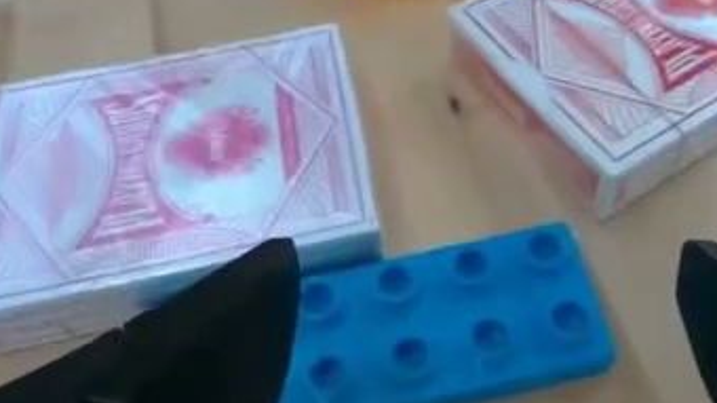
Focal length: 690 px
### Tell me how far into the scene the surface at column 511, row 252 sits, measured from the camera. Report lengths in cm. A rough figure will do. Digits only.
14

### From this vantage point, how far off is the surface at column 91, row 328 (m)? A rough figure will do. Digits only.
0.16

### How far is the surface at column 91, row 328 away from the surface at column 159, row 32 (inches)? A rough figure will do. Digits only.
4

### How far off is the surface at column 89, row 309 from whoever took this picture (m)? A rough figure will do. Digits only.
0.15

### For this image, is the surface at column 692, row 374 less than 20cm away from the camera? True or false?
True.

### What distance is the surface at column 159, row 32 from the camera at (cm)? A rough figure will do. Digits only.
22

